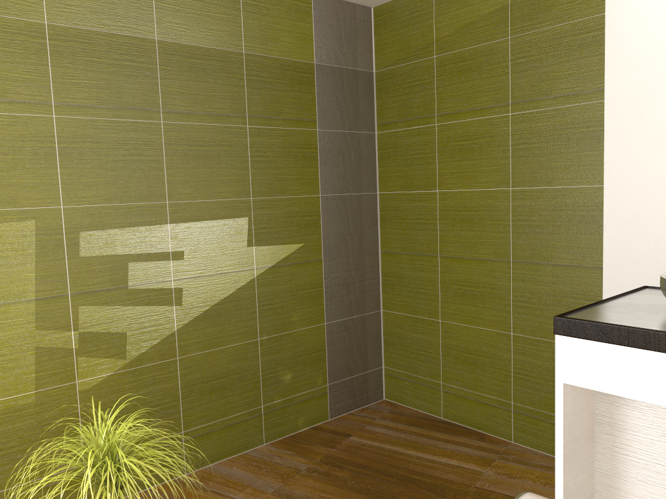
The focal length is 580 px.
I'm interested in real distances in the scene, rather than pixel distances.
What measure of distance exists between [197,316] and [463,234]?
1653 millimetres

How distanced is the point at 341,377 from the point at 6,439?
202 cm

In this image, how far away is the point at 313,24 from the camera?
3.59 metres

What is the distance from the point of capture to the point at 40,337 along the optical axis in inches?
104

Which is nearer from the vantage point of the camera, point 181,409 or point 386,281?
point 181,409

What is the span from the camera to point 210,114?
3.16 metres

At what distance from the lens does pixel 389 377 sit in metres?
4.14

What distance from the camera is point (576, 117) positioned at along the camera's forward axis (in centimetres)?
294

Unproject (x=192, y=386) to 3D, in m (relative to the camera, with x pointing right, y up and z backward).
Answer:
(-0.77, -0.75, -3.17)

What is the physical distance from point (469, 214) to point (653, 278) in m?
1.09

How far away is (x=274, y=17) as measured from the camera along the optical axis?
3399 mm

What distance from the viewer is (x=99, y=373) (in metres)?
2.84

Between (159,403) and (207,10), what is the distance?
6.95 ft

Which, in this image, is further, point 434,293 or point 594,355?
point 434,293

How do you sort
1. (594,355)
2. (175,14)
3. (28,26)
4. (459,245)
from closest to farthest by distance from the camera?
(594,355) → (28,26) → (175,14) → (459,245)

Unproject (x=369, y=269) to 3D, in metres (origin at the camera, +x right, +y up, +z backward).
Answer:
(0.26, -0.14, -4.03)

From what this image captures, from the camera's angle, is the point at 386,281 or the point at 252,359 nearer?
the point at 252,359

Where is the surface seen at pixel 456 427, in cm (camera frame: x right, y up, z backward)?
(78, -113, -365)

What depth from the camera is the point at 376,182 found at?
4.03 metres

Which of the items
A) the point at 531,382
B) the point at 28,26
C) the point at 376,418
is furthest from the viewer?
the point at 376,418

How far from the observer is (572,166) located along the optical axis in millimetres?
2980

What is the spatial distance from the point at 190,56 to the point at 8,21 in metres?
0.86

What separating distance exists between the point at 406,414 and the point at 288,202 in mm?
1644
